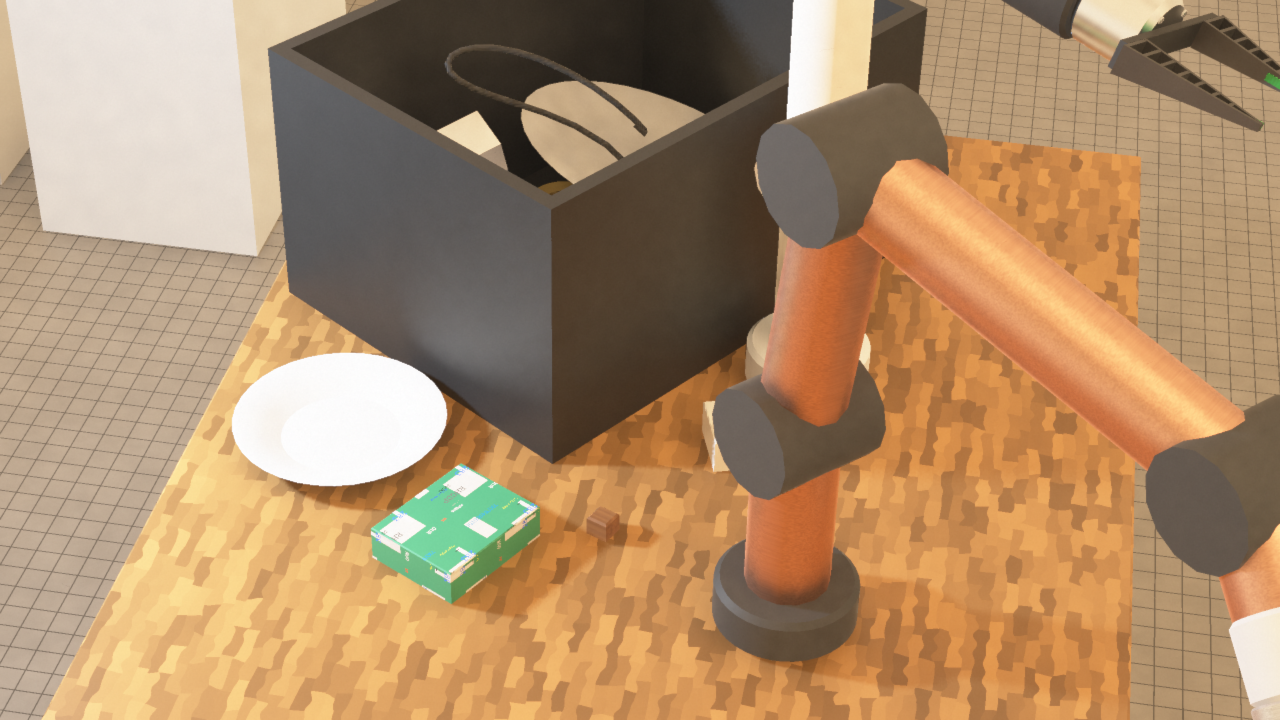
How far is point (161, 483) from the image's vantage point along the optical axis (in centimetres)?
276.9

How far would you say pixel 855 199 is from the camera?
1298 millimetres

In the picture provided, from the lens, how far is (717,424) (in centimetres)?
148.5

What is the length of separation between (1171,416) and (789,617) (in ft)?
1.171

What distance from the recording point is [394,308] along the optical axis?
1765 mm

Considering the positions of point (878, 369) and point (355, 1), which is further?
point (355, 1)

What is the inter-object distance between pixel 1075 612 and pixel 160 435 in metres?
1.527

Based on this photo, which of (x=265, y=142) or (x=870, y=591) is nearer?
(x=870, y=591)

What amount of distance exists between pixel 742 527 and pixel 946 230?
0.415m

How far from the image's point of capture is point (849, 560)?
5.171 ft

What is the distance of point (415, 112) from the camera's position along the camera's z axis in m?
1.865

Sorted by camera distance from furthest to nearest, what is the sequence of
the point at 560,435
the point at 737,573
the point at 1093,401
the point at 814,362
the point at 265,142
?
the point at 265,142
the point at 560,435
the point at 737,573
the point at 814,362
the point at 1093,401

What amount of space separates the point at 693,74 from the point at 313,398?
1.553 feet

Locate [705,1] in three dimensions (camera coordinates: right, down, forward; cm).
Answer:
(5.4, -29.8, 195.9)

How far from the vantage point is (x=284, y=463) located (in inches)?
66.21

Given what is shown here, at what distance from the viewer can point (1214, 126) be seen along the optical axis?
136.07 inches

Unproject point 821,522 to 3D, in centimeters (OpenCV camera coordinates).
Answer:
(11.6, 10.3, 150.1)
